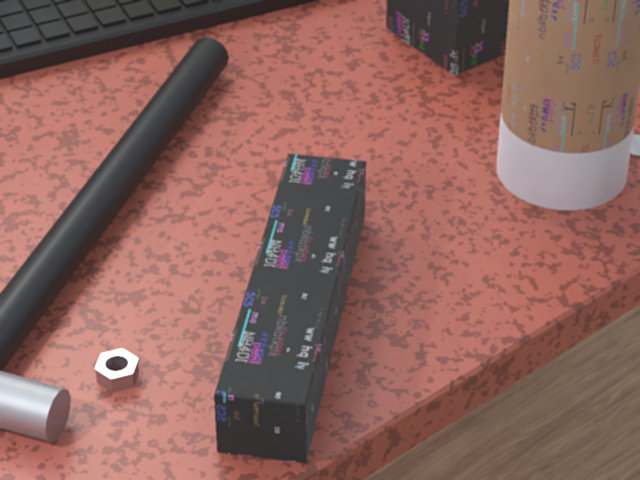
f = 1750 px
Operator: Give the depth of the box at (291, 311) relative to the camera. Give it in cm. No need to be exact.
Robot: 87
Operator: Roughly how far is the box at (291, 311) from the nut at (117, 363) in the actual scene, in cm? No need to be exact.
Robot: 10
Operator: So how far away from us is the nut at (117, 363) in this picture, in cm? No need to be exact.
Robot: 89
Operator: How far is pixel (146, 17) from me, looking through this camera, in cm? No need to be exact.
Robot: 113
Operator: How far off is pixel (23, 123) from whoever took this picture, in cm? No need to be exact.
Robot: 106
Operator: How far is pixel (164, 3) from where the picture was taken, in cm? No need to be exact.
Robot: 114
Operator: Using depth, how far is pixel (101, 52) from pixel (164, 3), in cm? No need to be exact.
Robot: 5
